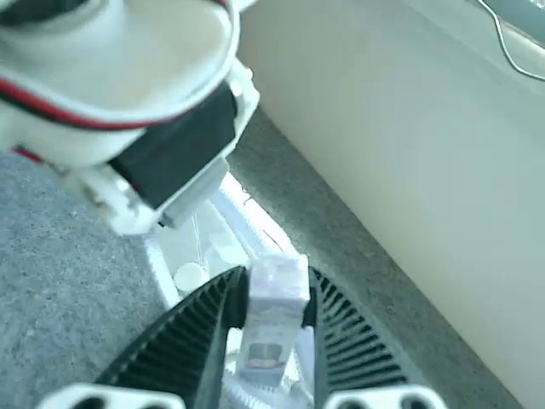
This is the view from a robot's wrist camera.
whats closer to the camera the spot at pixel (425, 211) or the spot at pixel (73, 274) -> spot at pixel (73, 274)
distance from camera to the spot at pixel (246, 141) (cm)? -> 55
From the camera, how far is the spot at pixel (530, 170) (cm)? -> 36
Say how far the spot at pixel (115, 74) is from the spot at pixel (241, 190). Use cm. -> 39
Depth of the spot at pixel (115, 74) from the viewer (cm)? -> 7
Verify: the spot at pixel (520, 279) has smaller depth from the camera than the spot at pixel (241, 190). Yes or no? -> Yes
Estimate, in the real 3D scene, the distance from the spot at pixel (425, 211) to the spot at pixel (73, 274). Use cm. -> 37
